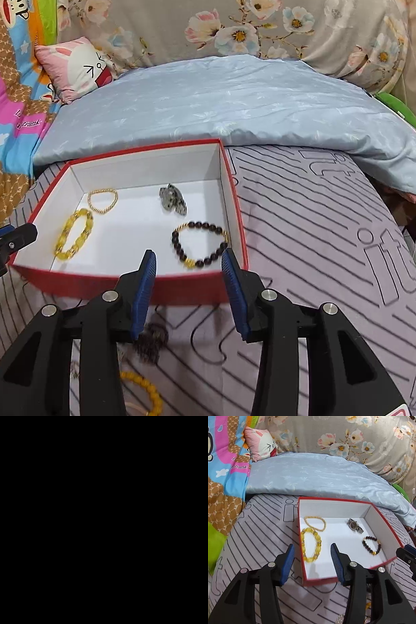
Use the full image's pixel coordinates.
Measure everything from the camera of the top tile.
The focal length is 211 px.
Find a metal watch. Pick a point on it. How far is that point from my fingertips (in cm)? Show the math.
Where the fingertips would meet: pixel (190, 262), depth ≈ 12.9 cm
Metal watch: pixel (174, 200), depth ≈ 26.1 cm
Forward = object depth - fingertip depth = 26.1 - 12.9 = 13.2 cm
Right of the fingertips ≈ -1.9 cm
Down from the fingertips ≈ -4.2 cm
Distance = sqrt(forward^2 + right^2 + down^2) = sqrt(13.2^2 + (-1.9)^2 + (-4.2)^2) = 14.0 cm
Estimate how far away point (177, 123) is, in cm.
38.1
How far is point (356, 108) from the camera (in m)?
0.428
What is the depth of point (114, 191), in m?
0.309
